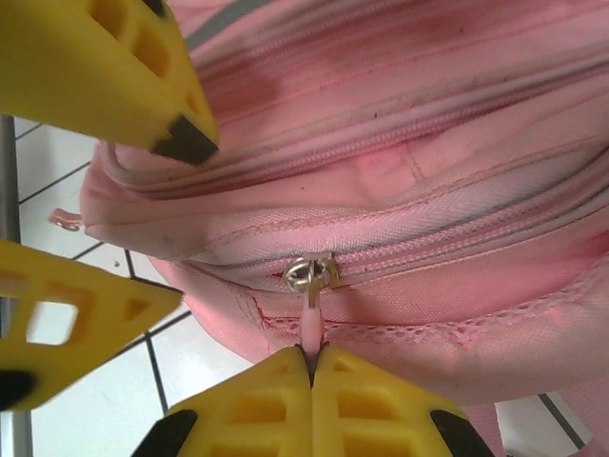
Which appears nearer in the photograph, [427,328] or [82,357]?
[82,357]

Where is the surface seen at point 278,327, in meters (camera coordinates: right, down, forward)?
(-0.008, 0.028, 0.112)

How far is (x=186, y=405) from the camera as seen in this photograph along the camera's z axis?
65 mm

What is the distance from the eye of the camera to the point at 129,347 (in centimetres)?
26.6

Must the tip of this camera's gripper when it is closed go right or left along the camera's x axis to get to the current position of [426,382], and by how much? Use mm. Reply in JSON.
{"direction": "right", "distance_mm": 29}

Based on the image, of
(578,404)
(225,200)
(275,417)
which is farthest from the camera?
(578,404)

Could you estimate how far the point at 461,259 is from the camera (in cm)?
8.9

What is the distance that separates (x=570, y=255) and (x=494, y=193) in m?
0.03

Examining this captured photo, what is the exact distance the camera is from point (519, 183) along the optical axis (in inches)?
3.22

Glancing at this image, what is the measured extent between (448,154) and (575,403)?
6.65 inches

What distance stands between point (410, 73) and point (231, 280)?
8.4 centimetres

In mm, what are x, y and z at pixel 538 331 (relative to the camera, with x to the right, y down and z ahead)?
(55, 23, 87)

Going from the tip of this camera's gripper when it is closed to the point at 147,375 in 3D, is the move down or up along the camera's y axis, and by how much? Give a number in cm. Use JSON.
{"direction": "down", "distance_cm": 6.2}

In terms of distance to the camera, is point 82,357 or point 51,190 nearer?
point 82,357

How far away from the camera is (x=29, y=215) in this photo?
357 mm

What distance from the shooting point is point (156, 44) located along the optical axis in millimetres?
91

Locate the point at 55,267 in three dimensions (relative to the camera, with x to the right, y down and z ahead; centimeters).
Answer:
(-4.5, 0.6, 6.7)

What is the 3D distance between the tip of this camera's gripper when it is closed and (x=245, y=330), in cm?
3.9

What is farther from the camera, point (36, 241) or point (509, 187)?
point (36, 241)

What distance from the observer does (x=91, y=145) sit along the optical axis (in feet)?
1.24

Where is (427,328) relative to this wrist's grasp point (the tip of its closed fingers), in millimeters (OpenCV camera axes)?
(30, -10, 4)

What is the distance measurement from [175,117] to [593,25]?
122mm

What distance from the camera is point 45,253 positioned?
66mm

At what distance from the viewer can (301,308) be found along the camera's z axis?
4.19 inches

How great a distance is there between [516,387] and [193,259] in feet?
0.30

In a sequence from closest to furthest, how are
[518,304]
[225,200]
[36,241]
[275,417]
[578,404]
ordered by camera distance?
[275,417] → [518,304] → [225,200] → [578,404] → [36,241]

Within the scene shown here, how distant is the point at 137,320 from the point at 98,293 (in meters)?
0.01
